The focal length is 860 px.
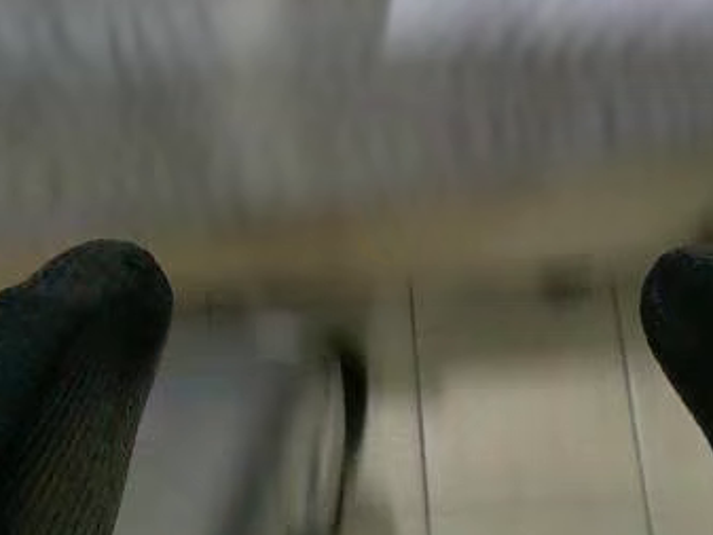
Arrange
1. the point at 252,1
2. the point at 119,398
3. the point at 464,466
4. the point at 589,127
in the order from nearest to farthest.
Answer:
the point at 119,398 < the point at 252,1 < the point at 589,127 < the point at 464,466

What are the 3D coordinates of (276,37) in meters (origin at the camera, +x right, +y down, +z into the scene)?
(-0.033, -0.095, 0.351)

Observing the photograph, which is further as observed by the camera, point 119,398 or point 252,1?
point 252,1

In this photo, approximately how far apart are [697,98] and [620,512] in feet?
1.31

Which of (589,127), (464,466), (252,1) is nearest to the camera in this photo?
(252,1)

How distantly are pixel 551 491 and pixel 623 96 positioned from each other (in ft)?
1.31

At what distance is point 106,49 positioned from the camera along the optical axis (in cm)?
35.5

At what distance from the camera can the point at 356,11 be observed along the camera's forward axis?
351mm

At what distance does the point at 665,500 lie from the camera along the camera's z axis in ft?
2.36

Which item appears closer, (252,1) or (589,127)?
(252,1)

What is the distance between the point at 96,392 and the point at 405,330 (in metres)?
0.68

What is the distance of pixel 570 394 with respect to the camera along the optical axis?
2.432 feet

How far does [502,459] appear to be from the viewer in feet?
2.38

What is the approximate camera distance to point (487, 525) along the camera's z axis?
0.71 m

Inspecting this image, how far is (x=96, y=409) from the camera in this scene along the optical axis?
80 mm

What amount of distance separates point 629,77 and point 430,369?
0.39 meters

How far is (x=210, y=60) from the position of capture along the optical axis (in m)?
0.36

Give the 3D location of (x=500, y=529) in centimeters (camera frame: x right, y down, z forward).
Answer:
(11.7, 21.2, 71.3)

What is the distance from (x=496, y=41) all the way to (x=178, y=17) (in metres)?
0.14

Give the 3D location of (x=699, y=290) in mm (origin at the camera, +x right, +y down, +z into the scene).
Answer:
(38, 3, 96)

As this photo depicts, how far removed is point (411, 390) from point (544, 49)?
41.5 cm

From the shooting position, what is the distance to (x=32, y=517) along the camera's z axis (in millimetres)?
66

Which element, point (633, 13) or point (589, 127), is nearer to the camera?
point (633, 13)
